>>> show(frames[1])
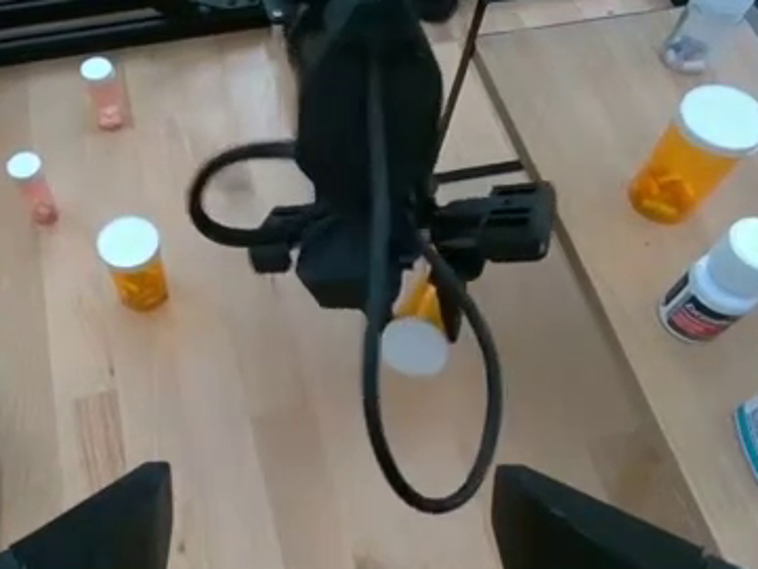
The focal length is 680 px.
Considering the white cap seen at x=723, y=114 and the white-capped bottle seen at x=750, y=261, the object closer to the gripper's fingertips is the white-capped bottle.
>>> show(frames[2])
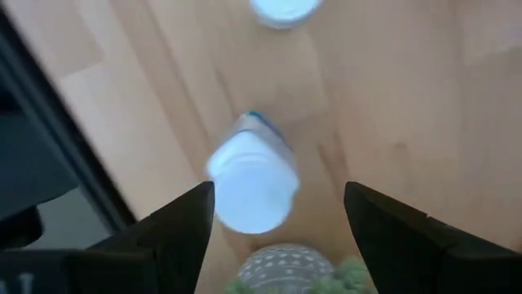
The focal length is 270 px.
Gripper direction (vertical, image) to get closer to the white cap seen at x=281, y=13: up.
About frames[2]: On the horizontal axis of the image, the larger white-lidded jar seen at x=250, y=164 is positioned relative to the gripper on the left.
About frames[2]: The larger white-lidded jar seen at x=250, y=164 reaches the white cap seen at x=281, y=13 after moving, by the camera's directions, 1.4 centimeters to the right, 6.8 centimeters up and 0.1 centimeters forward.
